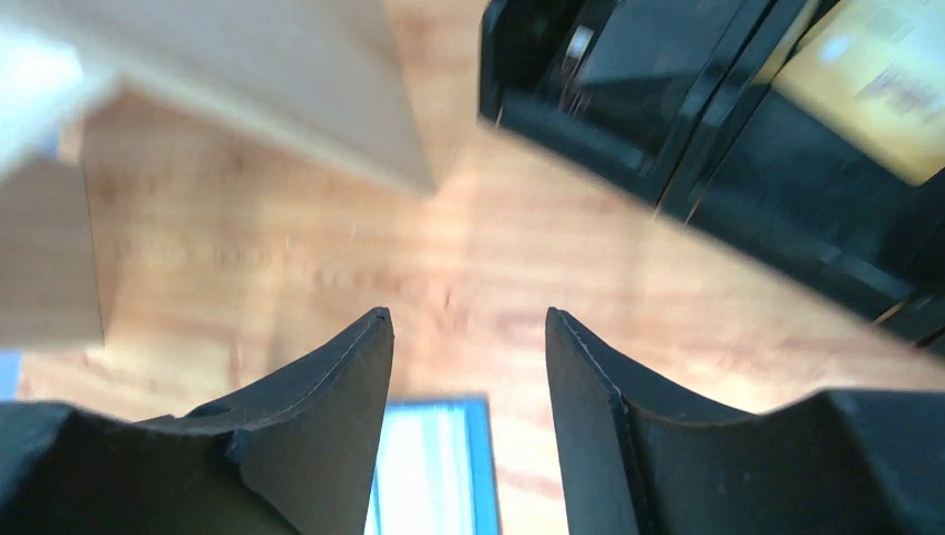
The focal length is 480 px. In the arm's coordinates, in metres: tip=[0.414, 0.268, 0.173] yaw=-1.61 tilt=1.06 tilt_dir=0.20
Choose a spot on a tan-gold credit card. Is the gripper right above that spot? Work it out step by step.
Tan-gold credit card: at (864, 77)
Going straight down, the gripper lands at: (563, 326)
Gap right in the image ≈ 0.159 m
Gap up in the image ≈ 0.122 m
Image right, in the arm's axes = (cos(yaw), sin(yaw)) = (cos(-1.61), sin(-1.61)) = (-0.039, -0.999)
Image up, in the arm's axes = (-sin(yaw), cos(yaw)) = (0.999, -0.039)
Move = gap right × image right + gap up × image up = 0.159 × (-0.039, -0.999) + 0.122 × (0.999, -0.039) = (0.116, -0.164) m
Goal = tip + move = (0.414, 0.268) + (0.116, -0.164) = (0.530, 0.104) m
Length of the move = √(0.116² + (-0.164)²) = 0.201 m
Lined up (within 0.02 m)? 0.201 ≥ 0.02, so no
